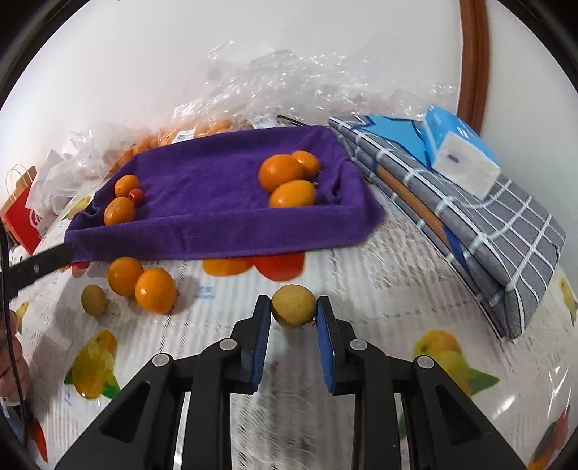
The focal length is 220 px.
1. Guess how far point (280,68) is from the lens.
Its depth is about 0.335m.
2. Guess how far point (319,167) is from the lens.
Its depth is about 0.229m.
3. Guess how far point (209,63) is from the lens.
Its depth is about 0.326m.
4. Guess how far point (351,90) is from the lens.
Its depth is about 0.344m.
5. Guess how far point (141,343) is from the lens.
Its depth is about 0.121m.
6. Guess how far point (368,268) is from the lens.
Its depth is about 0.160m.
